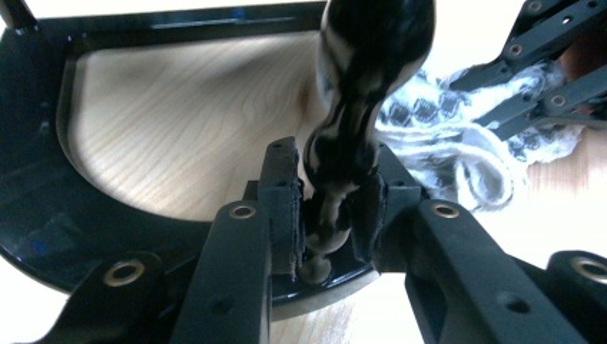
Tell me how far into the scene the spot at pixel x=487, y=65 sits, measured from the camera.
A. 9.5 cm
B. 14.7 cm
B
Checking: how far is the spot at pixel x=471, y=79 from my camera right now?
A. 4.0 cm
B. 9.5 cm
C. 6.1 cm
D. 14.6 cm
D
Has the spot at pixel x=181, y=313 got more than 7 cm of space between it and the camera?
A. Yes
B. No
B
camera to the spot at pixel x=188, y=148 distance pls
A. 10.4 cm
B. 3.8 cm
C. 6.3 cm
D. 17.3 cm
D
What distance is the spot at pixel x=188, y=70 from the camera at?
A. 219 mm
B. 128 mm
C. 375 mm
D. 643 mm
A
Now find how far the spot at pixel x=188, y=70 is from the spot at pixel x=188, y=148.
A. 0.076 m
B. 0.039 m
A
